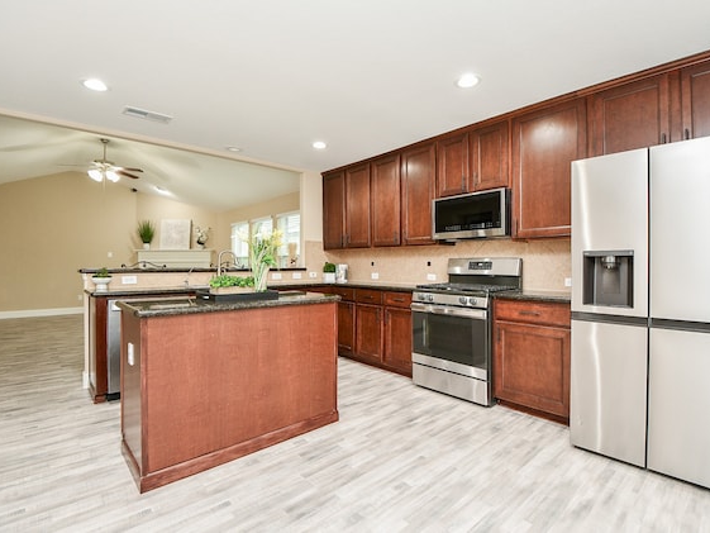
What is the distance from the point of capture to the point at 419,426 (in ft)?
8.95

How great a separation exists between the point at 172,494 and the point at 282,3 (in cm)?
256

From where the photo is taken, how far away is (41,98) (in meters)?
3.04

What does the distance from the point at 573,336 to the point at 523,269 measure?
3.85 feet

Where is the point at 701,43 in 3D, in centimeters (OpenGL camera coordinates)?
(205, 131, -210)

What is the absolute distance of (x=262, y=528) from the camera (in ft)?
5.54

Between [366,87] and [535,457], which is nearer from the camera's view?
[535,457]

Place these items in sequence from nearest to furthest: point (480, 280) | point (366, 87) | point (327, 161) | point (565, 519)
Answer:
point (565, 519)
point (366, 87)
point (480, 280)
point (327, 161)

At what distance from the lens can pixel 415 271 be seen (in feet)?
14.8

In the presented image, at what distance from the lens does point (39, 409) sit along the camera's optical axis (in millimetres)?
3165

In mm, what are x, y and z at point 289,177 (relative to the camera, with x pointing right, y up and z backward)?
(-1126, 1536, -6491)

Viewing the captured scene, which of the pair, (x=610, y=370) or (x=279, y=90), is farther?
(x=279, y=90)

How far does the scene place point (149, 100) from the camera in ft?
10.1

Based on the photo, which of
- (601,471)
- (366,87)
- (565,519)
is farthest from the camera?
(366,87)

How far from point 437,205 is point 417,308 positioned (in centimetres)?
106

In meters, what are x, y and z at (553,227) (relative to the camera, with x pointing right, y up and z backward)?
(1.60, 0.31, -2.91)

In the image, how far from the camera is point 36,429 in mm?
2775

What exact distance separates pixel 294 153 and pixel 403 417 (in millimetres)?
3218

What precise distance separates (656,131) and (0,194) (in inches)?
434

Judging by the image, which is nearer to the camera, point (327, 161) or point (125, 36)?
point (125, 36)

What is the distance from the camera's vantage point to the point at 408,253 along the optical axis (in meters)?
4.62

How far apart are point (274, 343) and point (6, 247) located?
8944 millimetres

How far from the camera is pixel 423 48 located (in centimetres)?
225
